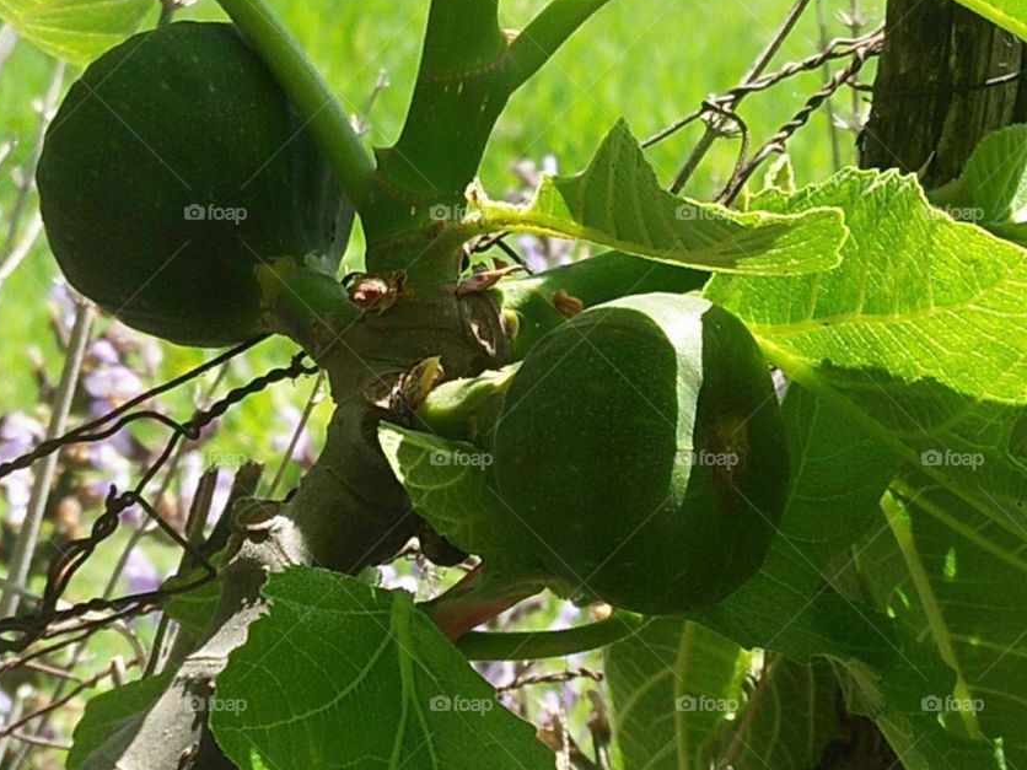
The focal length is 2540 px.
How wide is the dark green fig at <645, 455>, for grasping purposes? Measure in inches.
1.8
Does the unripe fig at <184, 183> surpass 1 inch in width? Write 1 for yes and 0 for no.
1
